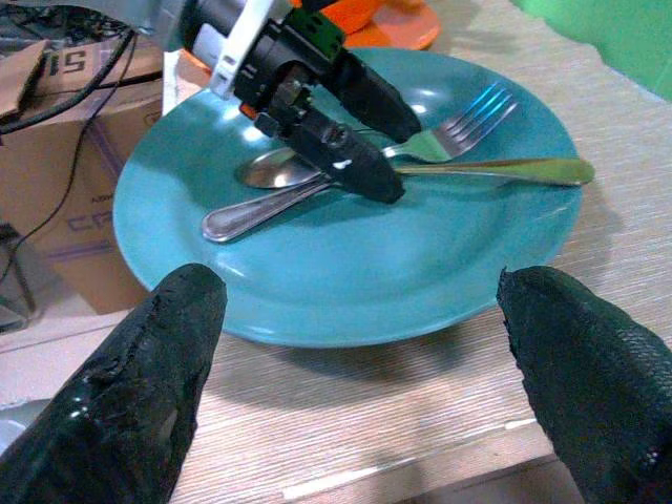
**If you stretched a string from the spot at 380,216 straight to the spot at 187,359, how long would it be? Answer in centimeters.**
~15cm

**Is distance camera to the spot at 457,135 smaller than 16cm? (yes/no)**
no

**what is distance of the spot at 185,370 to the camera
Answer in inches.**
~3in

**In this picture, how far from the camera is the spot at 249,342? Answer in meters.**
~0.18m

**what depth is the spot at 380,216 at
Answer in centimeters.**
~21cm

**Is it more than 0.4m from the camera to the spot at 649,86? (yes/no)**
no

